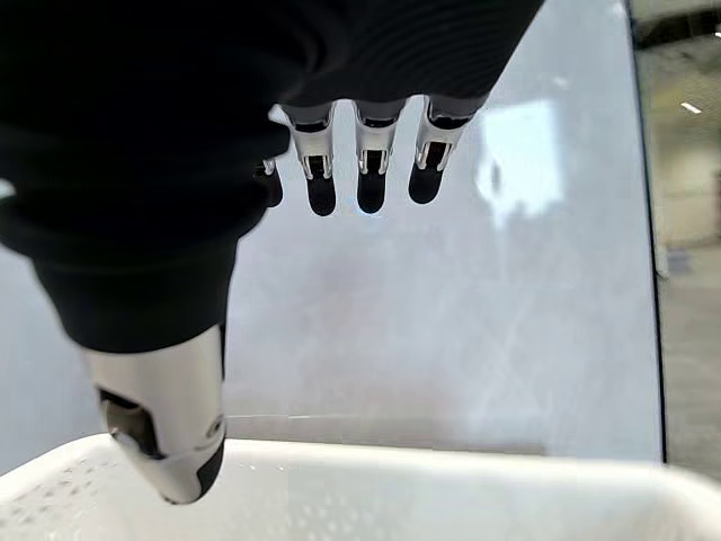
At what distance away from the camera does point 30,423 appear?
0.614 metres

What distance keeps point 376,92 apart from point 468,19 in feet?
0.076

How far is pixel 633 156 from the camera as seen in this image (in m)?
0.389

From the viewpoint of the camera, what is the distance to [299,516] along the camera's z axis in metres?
0.252

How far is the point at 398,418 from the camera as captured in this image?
18.55 inches

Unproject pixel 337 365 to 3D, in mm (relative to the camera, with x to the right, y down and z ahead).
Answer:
(-7, 107, 488)

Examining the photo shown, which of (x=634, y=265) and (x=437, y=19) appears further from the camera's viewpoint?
(x=634, y=265)

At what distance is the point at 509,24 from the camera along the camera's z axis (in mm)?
72

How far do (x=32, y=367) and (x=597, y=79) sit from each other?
911 mm

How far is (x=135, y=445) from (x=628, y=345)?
498mm

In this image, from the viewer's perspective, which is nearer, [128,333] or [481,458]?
[128,333]

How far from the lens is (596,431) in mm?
420

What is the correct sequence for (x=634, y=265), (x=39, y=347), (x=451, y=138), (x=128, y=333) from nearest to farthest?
(x=128, y=333) < (x=451, y=138) < (x=634, y=265) < (x=39, y=347)

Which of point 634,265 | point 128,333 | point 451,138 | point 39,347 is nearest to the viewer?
point 128,333

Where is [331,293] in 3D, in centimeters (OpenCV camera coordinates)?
(-1.5, 0.8, 48.6)

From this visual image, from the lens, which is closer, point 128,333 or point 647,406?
point 128,333

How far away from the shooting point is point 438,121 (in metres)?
0.124

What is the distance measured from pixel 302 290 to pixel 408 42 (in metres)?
0.434

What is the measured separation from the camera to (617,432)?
416 millimetres

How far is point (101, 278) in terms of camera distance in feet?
0.179

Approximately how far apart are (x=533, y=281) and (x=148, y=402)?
1.471ft

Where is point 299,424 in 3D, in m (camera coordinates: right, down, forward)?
(-0.061, 0.192, 0.501)

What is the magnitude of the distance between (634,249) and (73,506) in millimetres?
563
